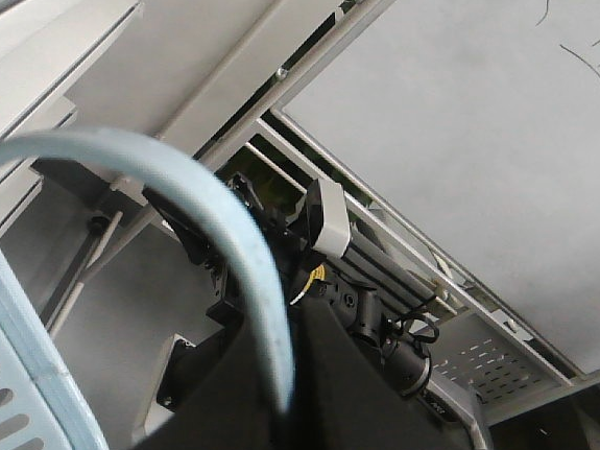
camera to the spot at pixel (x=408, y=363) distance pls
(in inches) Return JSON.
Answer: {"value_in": 20.4}
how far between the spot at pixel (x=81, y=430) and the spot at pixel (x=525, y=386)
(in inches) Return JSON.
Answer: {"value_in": 55.1}
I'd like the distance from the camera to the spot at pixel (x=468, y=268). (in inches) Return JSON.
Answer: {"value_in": 47.4}
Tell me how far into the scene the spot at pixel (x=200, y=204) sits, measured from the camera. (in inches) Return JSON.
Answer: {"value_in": 3.3}
